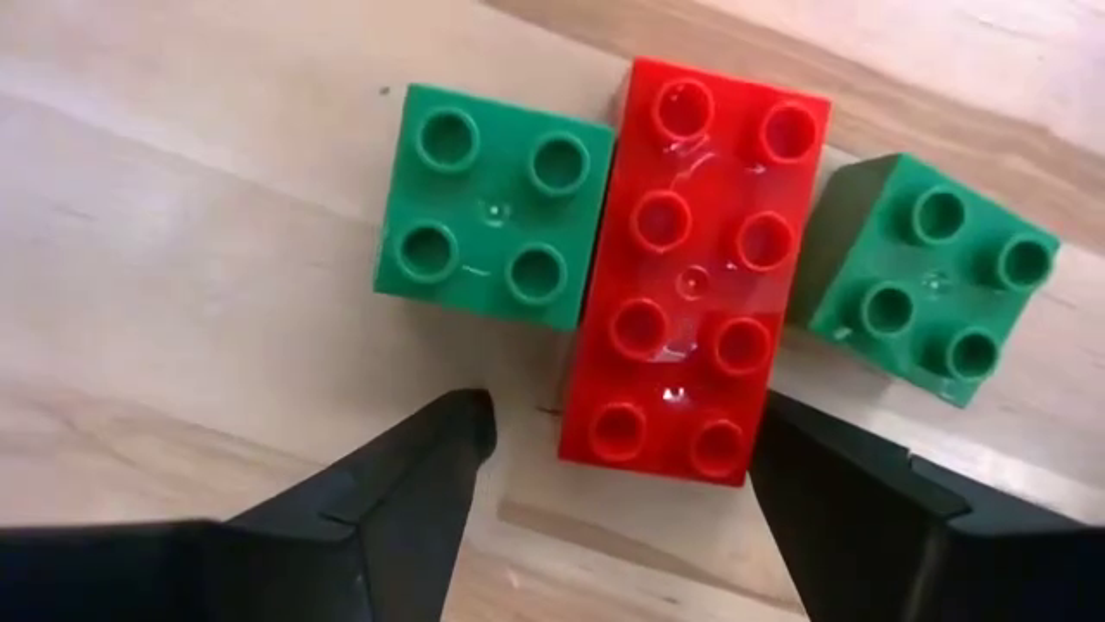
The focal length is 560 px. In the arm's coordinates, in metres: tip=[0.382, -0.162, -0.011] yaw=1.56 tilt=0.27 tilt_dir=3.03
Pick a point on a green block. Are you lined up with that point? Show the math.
Green block: pixel (922, 265)
Where the gripper would land: (617, 406)
Gap right in the picture ~ 0.047 m
Gap up in the picture ~ 0.028 m
Picture right, in the arm's axes = (cos(yaw), sin(yaw)) = (cos(1.56), sin(1.56)) = (0.011, 1.000)
Picture up, in the arm's axes = (-sin(yaw), cos(yaw)) = (-1.000, 0.011)
Move = gap right * picture right + gap up * picture up = 0.047 * (0.011, 1.000) + 0.028 * (-1.000, 0.011) = (-0.027, 0.047) m
Goal = tip + move = (0.382, -0.162) + (-0.027, 0.047) = (0.355, -0.115) m
Length of the move = sqrt((-0.027)**2 + 0.047**2) = 0.054 m
Lined up (within 0.02 m)? 0.054 >= 0.02, so no
